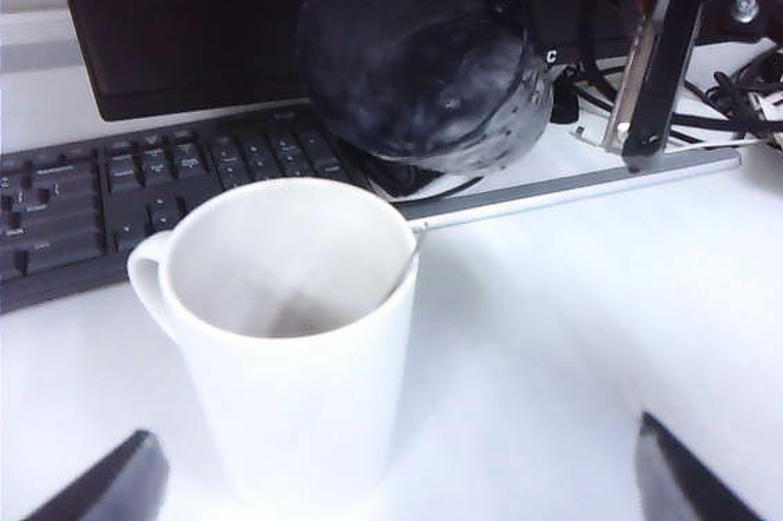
To extend this photo's scene beyond the gripper, continuing away from the white cup, should I add canvas on the left or right edge?
Right
With the camera held level facing north, which way from centre lies the white cup, east or west?
West
Say someone nudges the keyboard at (80, 202) straight away from the middle of the picture. Would it slide left or right?
Left
Would swinging the camera right bring the keyboard at (80, 202) closer to the middle of the image?
No
